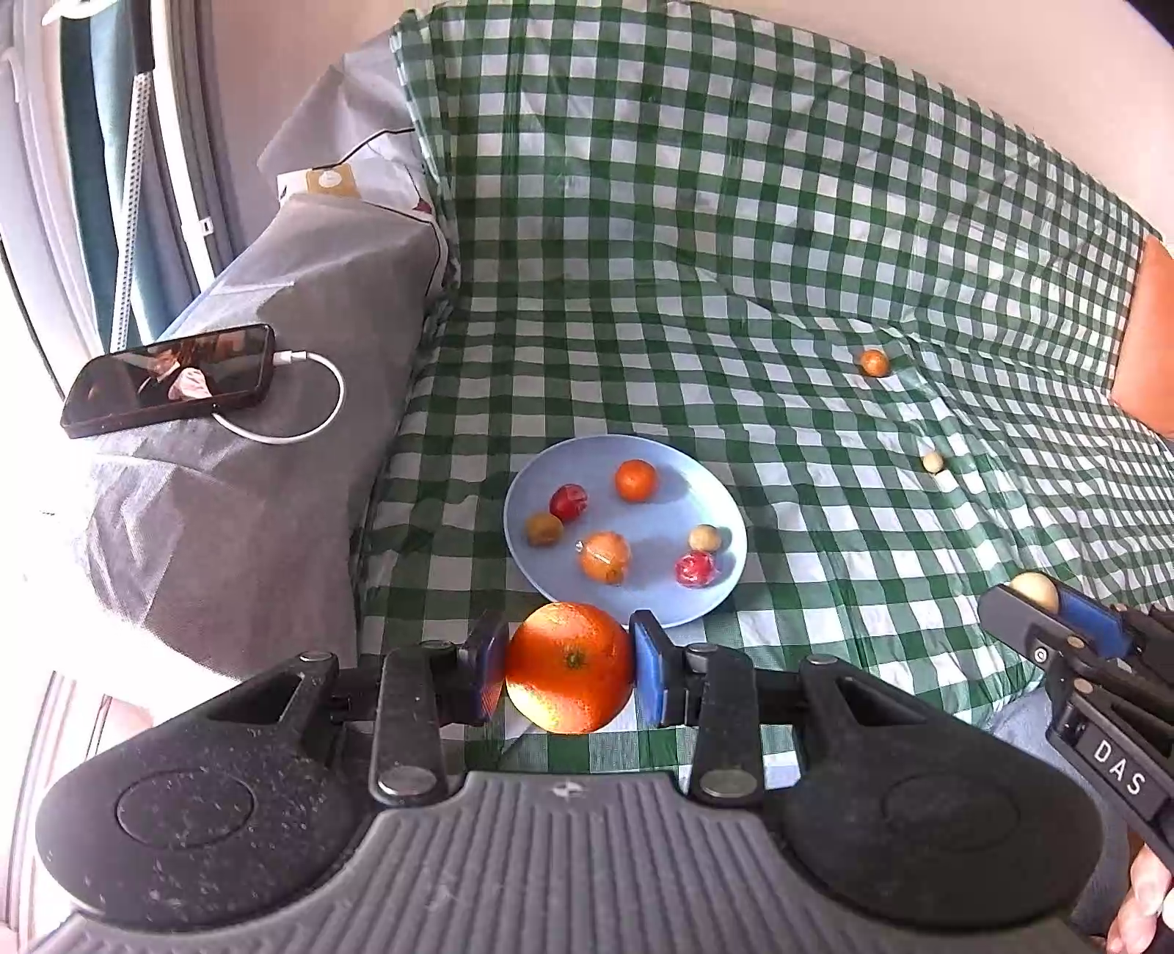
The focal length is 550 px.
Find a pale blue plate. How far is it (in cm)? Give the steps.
Location: (690, 498)
Edge pixels: (509, 488), (743, 568)
Apparent size = √((743 - 509)² + (568 - 488)²) = 247 px
Physical size ≈ 19.9 cm
Depth = focal length × physical size / apparent size = 550 × 19.9 / 247 = 44.3 cm
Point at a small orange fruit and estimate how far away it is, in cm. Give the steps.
Location: (605, 555)
Edge pixels: (579, 558), (630, 558)
Apparent size = 630 - 579 = 51 px
Physical size ≈ 3.8 cm
Depth = focal length × physical size / apparent size = 550 × 3.8 / 51 = 41.0 cm
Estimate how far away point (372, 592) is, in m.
0.382
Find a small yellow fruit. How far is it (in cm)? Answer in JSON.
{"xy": [544, 528], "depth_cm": 42.3}
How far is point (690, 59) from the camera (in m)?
0.534
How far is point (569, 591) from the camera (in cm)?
39.8
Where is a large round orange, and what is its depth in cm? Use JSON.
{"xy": [569, 660], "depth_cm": 12.8}
